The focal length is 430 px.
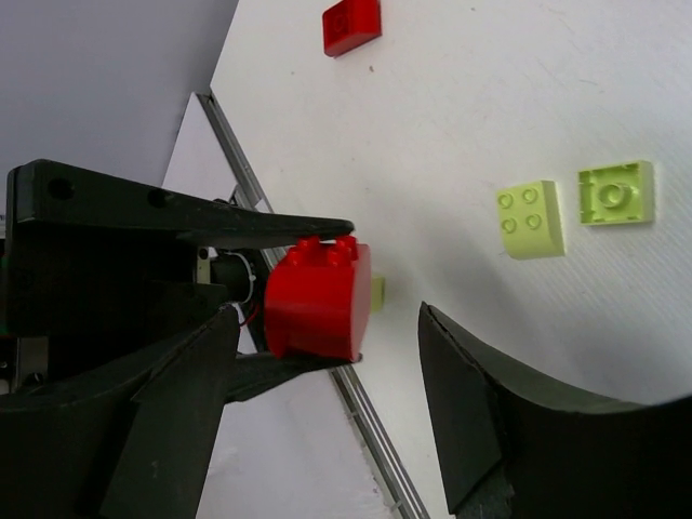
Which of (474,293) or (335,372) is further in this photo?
(335,372)

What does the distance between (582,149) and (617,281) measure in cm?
8.1

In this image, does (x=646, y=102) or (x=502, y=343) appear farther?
(x=502, y=343)

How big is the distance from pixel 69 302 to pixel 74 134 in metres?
0.585

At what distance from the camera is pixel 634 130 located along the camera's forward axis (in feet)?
0.762

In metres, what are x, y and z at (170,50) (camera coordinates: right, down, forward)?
(-0.244, -0.298, 0.580)

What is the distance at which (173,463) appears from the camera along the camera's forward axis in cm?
9.4

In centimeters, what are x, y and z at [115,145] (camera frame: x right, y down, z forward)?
(-36.6, -19.0, 66.3)

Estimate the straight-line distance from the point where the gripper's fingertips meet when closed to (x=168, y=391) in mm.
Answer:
68

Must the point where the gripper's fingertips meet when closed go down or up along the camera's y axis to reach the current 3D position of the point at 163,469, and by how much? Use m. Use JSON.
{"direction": "down", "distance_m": 0.027}

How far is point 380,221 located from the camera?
384 millimetres

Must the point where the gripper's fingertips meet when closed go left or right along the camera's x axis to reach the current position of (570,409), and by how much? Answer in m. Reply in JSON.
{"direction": "right", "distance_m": 0.038}

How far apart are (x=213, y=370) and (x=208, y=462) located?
0.084 feet

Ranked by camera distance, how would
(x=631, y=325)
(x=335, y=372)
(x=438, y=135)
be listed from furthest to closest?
(x=335, y=372), (x=438, y=135), (x=631, y=325)

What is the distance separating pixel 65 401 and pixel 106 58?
631 mm

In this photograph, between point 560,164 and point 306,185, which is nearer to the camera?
point 560,164

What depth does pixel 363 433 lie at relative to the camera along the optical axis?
0.435 m

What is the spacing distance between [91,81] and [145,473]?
64.2 centimetres

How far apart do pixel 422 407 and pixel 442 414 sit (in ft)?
0.891

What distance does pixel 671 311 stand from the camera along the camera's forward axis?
0.228m

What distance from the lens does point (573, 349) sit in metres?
0.269

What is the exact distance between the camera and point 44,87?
1.792 feet

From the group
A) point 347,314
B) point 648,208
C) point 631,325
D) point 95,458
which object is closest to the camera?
point 95,458

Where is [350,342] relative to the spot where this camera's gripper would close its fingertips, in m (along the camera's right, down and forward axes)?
(0.008, 0.011, 0.003)

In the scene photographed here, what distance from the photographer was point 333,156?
1.381 ft

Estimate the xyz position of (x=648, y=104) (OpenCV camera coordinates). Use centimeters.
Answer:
(16.3, -8.7, 22.6)

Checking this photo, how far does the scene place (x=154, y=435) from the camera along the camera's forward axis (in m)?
0.085
